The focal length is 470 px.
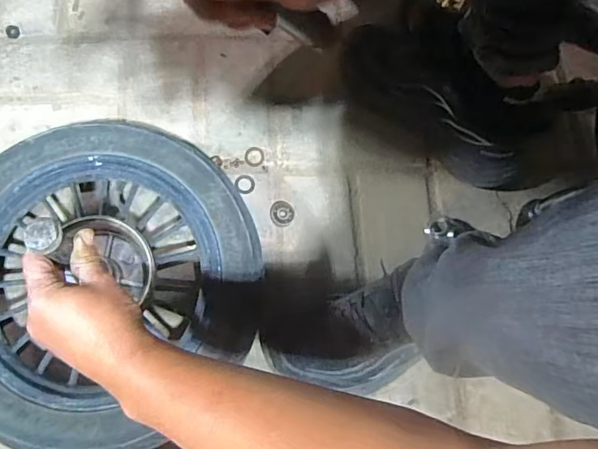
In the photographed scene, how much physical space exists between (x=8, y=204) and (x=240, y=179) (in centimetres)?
27.6

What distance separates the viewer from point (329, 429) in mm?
246

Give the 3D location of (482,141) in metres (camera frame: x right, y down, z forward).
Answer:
(0.203, -0.095, 0.568)

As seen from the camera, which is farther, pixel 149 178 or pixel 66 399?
pixel 149 178

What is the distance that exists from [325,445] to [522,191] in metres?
0.51

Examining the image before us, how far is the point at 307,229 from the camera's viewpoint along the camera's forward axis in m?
0.59

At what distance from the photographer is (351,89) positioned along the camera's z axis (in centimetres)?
62.7

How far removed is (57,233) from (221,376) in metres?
0.15

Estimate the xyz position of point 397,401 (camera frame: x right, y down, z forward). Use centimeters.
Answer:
(10.6, 19.6, 55.1)

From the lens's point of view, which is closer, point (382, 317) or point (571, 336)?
point (571, 336)

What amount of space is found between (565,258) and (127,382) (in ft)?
0.82

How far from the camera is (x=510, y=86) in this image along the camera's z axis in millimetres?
543

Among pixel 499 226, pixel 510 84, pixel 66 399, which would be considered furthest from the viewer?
pixel 499 226

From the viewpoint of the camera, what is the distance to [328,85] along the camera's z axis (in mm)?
646

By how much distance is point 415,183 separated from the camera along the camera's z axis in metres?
0.63

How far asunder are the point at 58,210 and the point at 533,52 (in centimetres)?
55.2

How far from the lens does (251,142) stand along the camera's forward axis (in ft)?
2.00

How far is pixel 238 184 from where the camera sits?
0.59 meters

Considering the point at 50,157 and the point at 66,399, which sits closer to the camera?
the point at 66,399

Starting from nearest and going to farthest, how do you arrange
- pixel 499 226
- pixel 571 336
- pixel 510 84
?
1. pixel 571 336
2. pixel 510 84
3. pixel 499 226

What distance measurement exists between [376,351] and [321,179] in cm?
22.6

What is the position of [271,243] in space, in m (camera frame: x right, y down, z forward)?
(-0.036, 0.023, 0.580)

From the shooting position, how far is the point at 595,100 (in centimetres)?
64.8
